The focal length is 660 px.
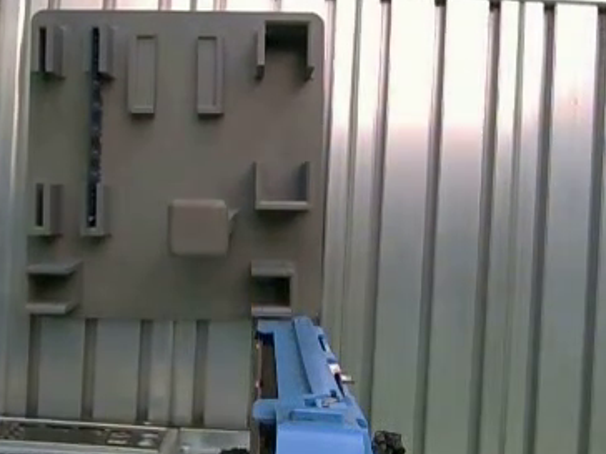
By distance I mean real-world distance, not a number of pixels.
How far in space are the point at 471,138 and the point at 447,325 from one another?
0.135 m

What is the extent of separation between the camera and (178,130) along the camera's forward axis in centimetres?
45.4

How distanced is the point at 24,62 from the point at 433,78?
0.294 meters

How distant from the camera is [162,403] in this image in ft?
1.536

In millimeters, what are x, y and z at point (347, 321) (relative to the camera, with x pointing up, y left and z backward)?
(-67, -31, -477)

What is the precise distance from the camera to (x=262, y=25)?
0.422m

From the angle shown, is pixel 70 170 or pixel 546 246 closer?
pixel 70 170

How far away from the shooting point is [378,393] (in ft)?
1.573

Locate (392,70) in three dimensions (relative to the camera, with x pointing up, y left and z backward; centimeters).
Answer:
(11.3, -6.4, -47.3)

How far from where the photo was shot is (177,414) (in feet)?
1.538

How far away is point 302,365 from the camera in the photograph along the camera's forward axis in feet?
0.600

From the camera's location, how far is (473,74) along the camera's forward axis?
478mm

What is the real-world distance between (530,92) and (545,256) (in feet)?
0.392

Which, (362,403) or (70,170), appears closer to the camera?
(70,170)

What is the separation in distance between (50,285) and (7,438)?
101 mm

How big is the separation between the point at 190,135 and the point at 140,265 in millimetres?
98

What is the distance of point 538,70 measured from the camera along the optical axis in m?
0.480

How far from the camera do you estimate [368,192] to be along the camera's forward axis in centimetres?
47.5

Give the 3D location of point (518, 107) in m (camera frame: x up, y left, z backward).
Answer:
(0.087, -0.155, -0.481)

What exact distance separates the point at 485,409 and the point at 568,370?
6.7 cm

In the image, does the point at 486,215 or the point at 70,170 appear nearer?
the point at 70,170
